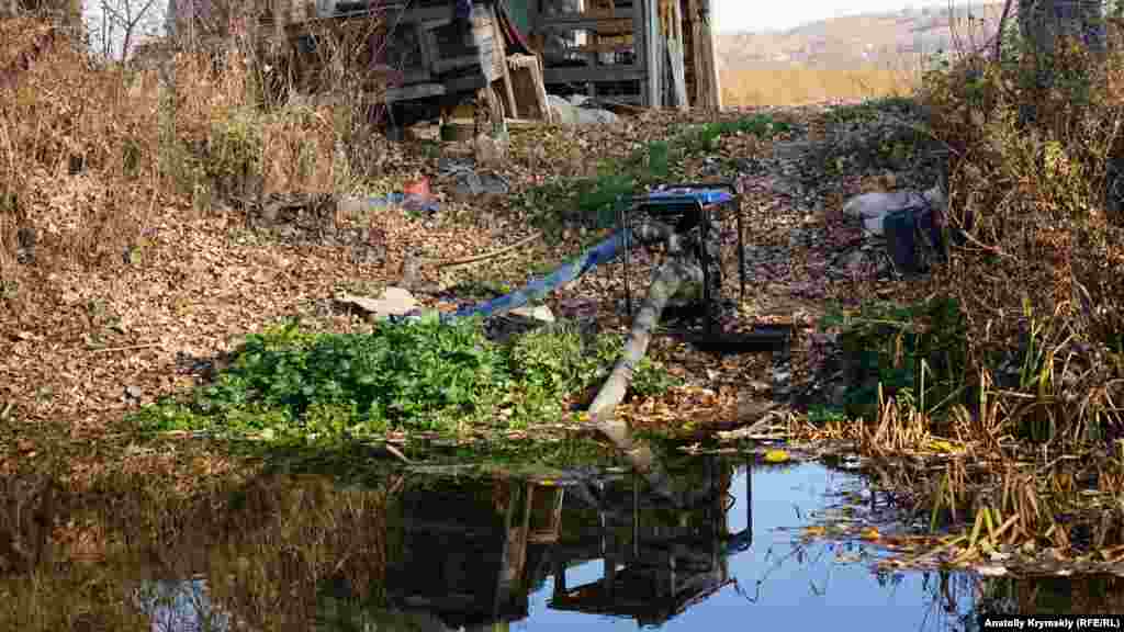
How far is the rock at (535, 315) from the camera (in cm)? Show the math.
Endpoints: (509, 311), (555, 320)
True size ≈ 36.8 cm
Apparent size = √((555 − 509)² + (320 − 311)²) = 47 px
Focal length ≈ 1380 px
Depth = focal length × true size ÷ apparent size = 1380 × 36.8 ÷ 47 = 1080.5 cm
